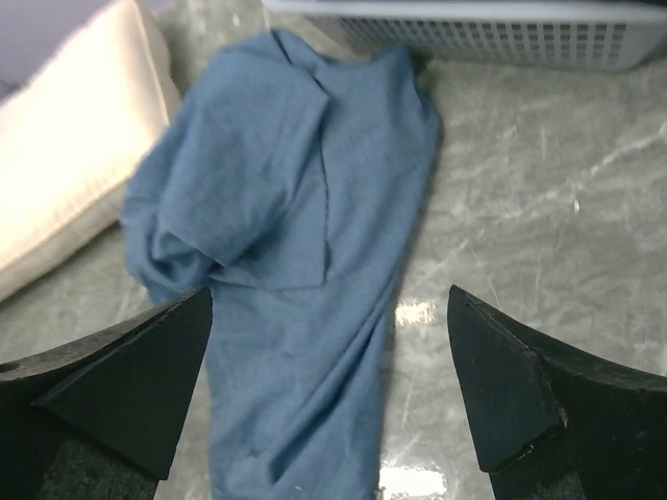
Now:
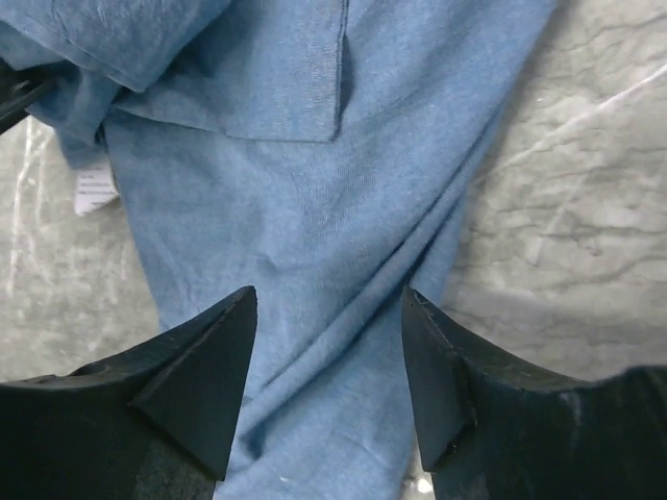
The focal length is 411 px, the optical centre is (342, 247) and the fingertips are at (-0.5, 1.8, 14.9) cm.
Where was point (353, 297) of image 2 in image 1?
[336, 364]
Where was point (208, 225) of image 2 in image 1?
[252, 339]
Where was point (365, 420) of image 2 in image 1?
[344, 432]
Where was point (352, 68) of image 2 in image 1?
[330, 253]
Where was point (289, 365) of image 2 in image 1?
[301, 408]
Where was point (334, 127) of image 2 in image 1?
[323, 278]
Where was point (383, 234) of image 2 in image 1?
[348, 328]
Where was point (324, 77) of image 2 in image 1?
[318, 257]
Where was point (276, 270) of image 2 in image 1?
[293, 357]
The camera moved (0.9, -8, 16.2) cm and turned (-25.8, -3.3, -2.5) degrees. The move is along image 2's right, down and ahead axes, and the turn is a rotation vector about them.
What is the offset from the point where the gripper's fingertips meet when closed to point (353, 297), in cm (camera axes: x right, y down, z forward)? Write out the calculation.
Match in image 1: (336, 364)
Lens distortion: small
Without the rotation = (336, 364) rotated by (25.8, 3.3, 2.5) degrees = (359, 175)
Disparity in y = 175 - 297 = -122 px
Pixels from centre = 175 - 247 = -72 px
Depth = (focal length * move down - pixels from centre * move ahead) / disparity = (411 * (-8) - (-72) * 16.2) / (-122) = (-3288 - (-1166.4)) / (-122) = -2121.6 / (-122) = 17.4 cm
Right of the camera = (x - centre x) * depth / focal length = (353 - 342) * 17.4 / 411 = 0.5 cm
Down from the camera = (y - centre y) * depth / focal length = (297 - 247) * 17.4 / 411 = 2.1 cm
Offset = (right, down, depth) - fingertips = (0.5, 2.1, 17.4) - (-0.5, 1.8, 14.9) = (1.0, 0.3, 2.5) cm
Between the fingers? no
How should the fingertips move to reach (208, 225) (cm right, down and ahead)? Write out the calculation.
Match in image 1: (252, 339)
Lens distortion: small
Without the rotation = (252, 339) rotated by (25.8, 3.3, 2.5) degrees = (277, 147)
Disparity in y = 147 - 225 = -78 px
Pixels from centre = 147 - 247 = -100 px
Depth = (focal length * move down - pixels from centre * move ahead) / disparity = (411 * (-8) - (-100) * 16.2) / (-78) = (-3288 - (-1620)) / (-78) = -1668 / (-78) = 21.4 cm
Right of the camera = (x - centre x) * depth / focal length = (208 - 342) * 21.4 / 411 = -7.0 cm
Down from the camera = (y - centre y) * depth / focal length = (225 - 247) * 21.4 / 411 = -1.1 cm
Offset = (right, down, depth) - fingertips = (-7.0, -1.1, 21.4) - (-0.5, 1.8, 14.9) = (-6.5, -2.9, 6.5) cm
Between the fingers? no
